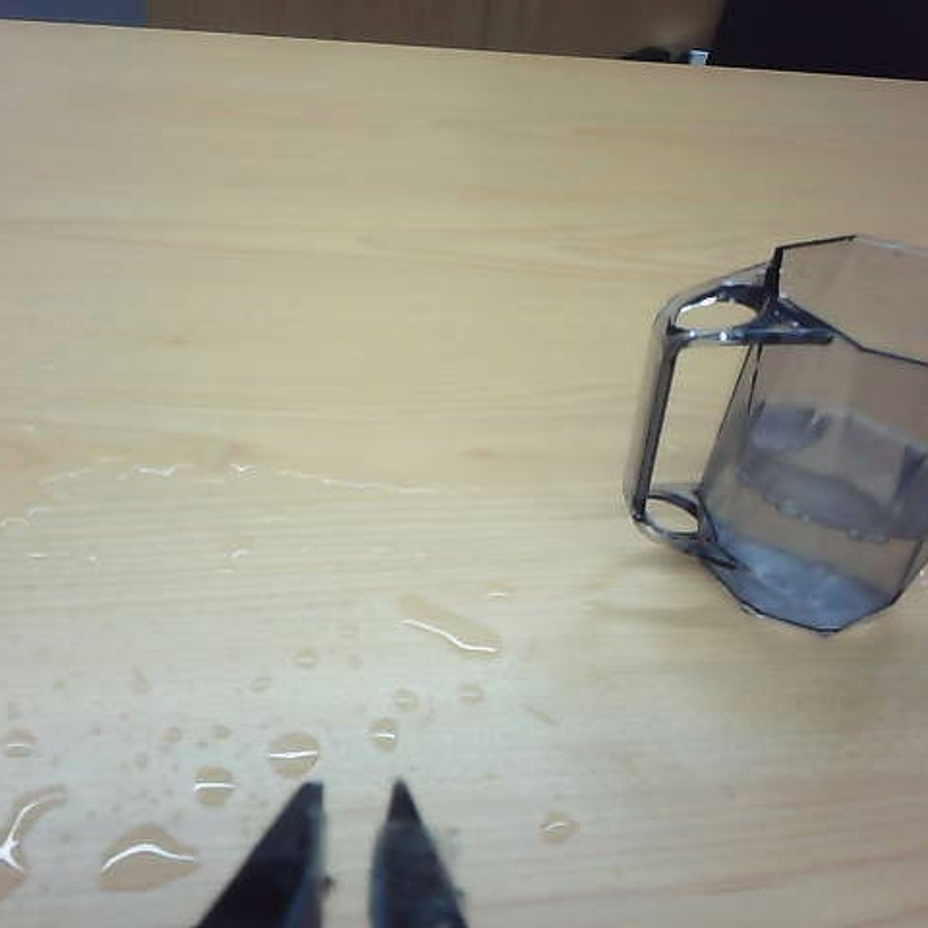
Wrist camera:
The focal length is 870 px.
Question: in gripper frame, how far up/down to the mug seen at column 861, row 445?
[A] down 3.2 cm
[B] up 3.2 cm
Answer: [A] down 3.2 cm

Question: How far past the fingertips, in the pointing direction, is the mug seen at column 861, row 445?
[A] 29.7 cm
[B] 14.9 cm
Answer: [B] 14.9 cm

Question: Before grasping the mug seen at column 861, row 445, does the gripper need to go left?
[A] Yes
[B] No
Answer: [B] No

